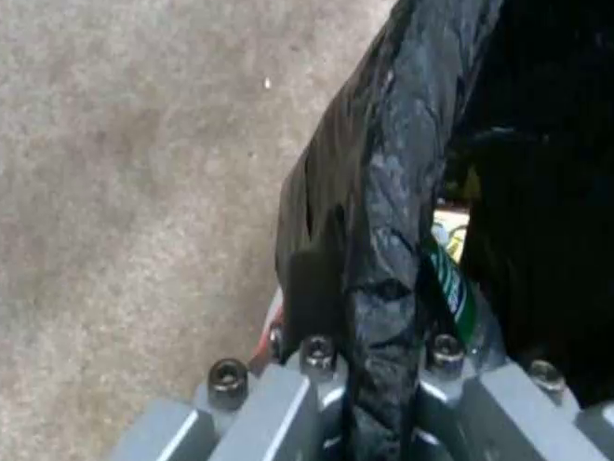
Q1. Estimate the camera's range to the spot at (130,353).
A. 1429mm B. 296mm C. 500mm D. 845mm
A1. B.

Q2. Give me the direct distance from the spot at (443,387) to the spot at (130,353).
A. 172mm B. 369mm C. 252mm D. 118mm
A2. C.

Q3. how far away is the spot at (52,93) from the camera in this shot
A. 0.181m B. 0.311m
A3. B.

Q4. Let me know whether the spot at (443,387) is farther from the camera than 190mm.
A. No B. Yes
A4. A.

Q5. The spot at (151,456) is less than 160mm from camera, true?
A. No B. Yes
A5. B.

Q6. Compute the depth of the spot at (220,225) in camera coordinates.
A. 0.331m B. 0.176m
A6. A.

